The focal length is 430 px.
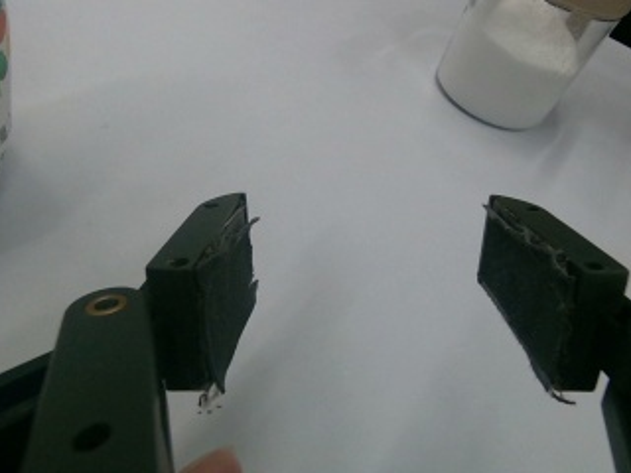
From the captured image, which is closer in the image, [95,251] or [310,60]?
[95,251]

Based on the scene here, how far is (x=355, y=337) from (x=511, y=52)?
0.185m

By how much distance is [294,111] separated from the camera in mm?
229

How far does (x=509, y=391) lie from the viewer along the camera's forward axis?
6.05 inches

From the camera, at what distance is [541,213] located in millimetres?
94

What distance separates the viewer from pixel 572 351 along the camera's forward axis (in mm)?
76

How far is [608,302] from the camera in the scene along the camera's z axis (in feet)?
0.237

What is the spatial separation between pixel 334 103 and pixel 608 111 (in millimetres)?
232

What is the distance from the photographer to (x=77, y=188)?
0.549 ft

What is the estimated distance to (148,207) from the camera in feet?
0.555

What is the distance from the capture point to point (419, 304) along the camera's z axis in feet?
0.555

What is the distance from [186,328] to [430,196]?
160mm

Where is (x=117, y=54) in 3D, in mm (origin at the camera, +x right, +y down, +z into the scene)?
(-101, -94, 224)

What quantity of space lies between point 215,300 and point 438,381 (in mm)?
101

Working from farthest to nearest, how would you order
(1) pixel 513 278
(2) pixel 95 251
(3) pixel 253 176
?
(3) pixel 253 176
(2) pixel 95 251
(1) pixel 513 278

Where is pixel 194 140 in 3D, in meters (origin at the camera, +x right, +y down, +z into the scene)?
(-0.055, -0.043, 0.198)

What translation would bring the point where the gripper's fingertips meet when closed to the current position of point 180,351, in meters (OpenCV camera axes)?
(-0.035, 0.025, -0.028)

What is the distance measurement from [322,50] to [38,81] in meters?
0.158

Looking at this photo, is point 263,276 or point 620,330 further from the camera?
point 263,276

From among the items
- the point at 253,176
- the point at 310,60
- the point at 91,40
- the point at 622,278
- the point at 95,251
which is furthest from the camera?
the point at 310,60

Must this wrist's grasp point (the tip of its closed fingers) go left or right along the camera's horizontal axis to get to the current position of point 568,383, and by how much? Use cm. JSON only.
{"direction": "right", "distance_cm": 3.7}

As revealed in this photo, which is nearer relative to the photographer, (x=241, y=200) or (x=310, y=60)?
(x=241, y=200)

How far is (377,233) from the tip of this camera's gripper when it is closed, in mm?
82

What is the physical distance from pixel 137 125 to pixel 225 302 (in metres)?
0.139

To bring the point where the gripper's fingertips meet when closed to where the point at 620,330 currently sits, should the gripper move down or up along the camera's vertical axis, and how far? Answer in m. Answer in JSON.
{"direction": "down", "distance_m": 0.021}

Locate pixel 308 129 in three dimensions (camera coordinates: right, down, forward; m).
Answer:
(-0.003, -0.056, 0.222)

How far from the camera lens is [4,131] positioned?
5.71 inches
